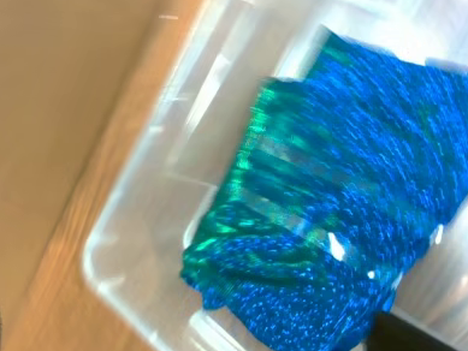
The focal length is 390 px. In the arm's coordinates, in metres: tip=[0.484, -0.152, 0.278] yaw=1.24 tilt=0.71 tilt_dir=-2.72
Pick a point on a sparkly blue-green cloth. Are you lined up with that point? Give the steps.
Sparkly blue-green cloth: at (372, 144)
Spot straight below the gripper: (330, 246)
Gap right in the image ~ 0.027 m
Gap up in the image ~ 0.075 m
Image right, in the arm's axes = (cos(yaw), sin(yaw)) = (cos(1.24), sin(1.24)) = (0.325, 0.946)
Image up, in the arm's axes = (-sin(yaw), cos(yaw)) = (-0.946, 0.325)
Move = gap right * image right + gap up * image up = 0.027 * (0.325, 0.946) + 0.075 * (-0.946, 0.325) = (-0.062, 0.050) m
Goal = tip + move = (0.484, -0.152) + (-0.062, 0.050) = (0.422, -0.102) m
Length of the move = sqrt((-0.062)**2 + 0.050**2) = 0.080 m
Lined up (within 0.02 m)? 0.080 >= 0.02, so no
